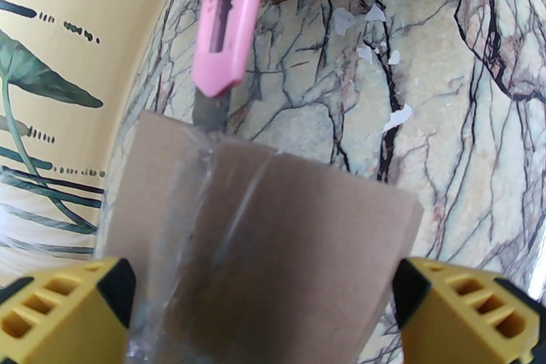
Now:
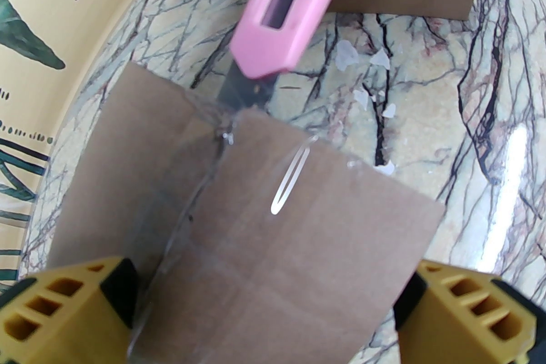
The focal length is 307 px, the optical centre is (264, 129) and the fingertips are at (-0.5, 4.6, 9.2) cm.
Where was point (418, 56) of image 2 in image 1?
[409, 0]
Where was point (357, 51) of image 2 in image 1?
[352, 14]
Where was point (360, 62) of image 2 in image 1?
[357, 22]
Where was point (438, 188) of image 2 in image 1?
[461, 118]
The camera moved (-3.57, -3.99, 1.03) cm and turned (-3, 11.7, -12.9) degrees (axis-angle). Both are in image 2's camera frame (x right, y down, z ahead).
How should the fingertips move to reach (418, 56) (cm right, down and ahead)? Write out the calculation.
Same point in image 1: (409, 0)
Lens distortion: too large to triangulate
Depth ≈ 26.7 cm
Right of the camera ≈ 15.3 cm
Down from the camera ≈ -7.3 cm
Offset = (right, down, depth) - fingertips = (15.3, -7.3, 26.7) - (-0.5, 4.6, 9.2) = (15.8, -11.9, 17.5) cm
Between the fingers? no
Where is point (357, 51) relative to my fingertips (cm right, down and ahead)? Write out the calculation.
Same point in image 1: (352, 14)
Lens distortion: too large to triangulate
Depth ≈ 29.0 cm
Right of the camera ≈ 9.4 cm
Down from the camera ≈ -7.9 cm
Offset = (right, down, depth) - fingertips = (9.4, -7.9, 29.0) - (-0.5, 4.6, 9.2) = (9.9, -12.5, 19.8) cm
Between the fingers? no
